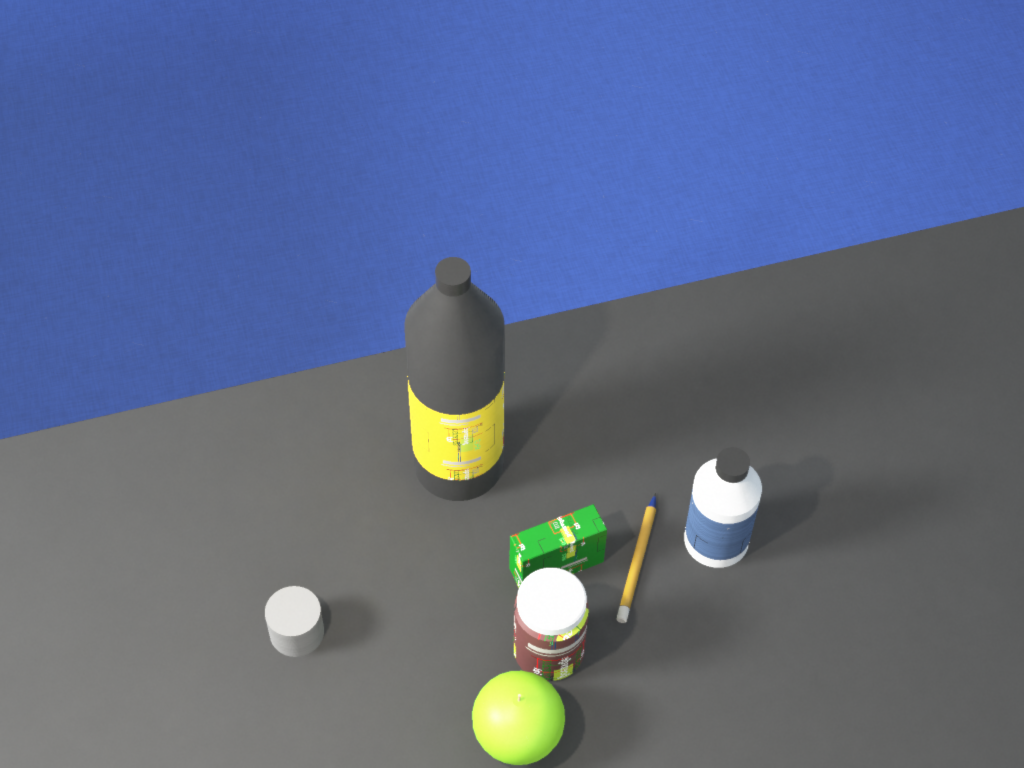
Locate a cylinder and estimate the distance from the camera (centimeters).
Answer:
(294, 621), 161.3 centimeters

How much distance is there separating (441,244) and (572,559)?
1231mm

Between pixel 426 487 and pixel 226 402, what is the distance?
227mm

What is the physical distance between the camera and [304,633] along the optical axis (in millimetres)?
1608

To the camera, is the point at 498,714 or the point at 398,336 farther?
the point at 398,336

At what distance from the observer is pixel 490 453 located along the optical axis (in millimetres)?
1686

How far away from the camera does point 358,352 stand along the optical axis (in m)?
2.71

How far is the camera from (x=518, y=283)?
2781 millimetres

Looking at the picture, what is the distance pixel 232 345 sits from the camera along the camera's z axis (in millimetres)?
2711

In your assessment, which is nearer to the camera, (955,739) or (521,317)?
(955,739)

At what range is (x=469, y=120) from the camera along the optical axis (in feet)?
9.73

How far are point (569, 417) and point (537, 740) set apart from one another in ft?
1.23

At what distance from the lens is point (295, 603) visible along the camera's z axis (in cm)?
162.3

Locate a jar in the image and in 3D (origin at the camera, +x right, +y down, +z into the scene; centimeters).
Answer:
(550,623), at (3.3, 20.7, 154.3)

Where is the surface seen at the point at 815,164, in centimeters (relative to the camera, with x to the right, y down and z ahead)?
(49.6, -35.9, 292.1)

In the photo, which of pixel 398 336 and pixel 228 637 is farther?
pixel 398 336

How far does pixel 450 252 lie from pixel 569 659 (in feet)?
4.29

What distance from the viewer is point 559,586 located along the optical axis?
5.127ft

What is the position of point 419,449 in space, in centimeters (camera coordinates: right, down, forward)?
(-8.7, 6.2, 168.9)
